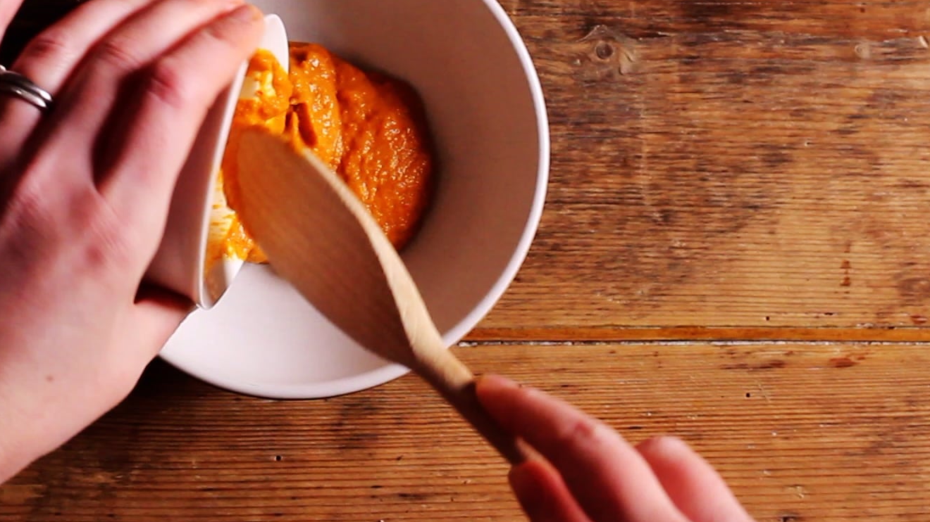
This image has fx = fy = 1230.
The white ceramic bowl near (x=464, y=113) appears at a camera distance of 17.7 inches.
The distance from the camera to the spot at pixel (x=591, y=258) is 18.2 inches.
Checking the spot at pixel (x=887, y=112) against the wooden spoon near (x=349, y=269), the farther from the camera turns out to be the spot at pixel (x=887, y=112).
